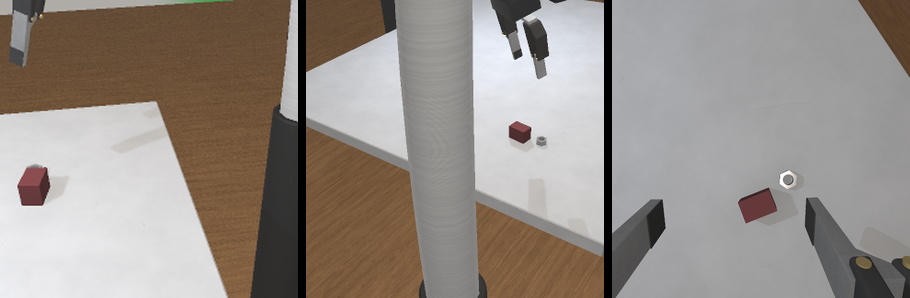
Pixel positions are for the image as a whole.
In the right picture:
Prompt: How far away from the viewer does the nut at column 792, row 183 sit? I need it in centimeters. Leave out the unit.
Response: 25.8

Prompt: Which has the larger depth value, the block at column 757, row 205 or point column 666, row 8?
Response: point column 666, row 8

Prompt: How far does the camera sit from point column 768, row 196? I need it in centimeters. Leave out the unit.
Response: 24.1

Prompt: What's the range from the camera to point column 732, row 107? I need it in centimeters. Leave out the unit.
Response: 27.6

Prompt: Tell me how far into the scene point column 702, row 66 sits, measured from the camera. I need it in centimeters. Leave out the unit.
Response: 28.1

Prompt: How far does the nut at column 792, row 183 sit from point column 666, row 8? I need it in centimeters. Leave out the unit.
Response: 27.7

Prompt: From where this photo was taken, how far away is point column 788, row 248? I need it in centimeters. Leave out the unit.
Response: 26.4

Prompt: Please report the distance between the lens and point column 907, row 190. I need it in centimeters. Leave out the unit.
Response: 26.4

